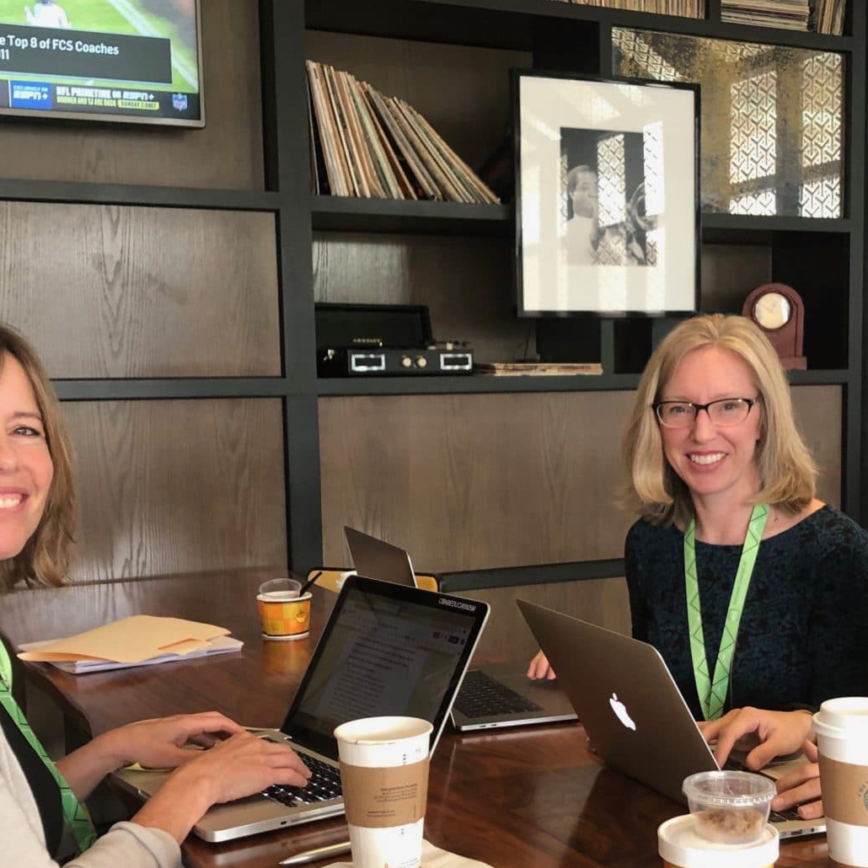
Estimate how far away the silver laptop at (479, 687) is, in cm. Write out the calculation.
Opposite edges: (346, 528), (565, 723)
Physical size across the view ≈ 42.8 cm
Size in pixels = √((565 − 346)² + (723 − 528)²) = 293 px
Focal length ≈ 1200 px
Distance from the camera = focal length × physical size / size in pixels = 1200 × 42.8 / 293 = 175.3 cm
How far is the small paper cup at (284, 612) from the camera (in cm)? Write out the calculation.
Opposite edges: (283, 577), (283, 640)
Physical size across the view ≈ 11.6 cm
Size in pixels = 640 − 577 = 63 px
Distance from the camera = focal length × physical size / size in pixels = 1200 × 11.6 / 63 = 221.0 cm
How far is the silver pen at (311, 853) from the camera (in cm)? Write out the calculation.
Opposite edges: (280, 864), (350, 846)
Physical size across the view ≈ 7.2 cm
Size in pixels = √((350 − 280)² + (864 − 846)²) = 72 px
Distance from the camera = focal length × physical size / size in pixels = 1200 × 7.2 / 72 = 120.0 cm
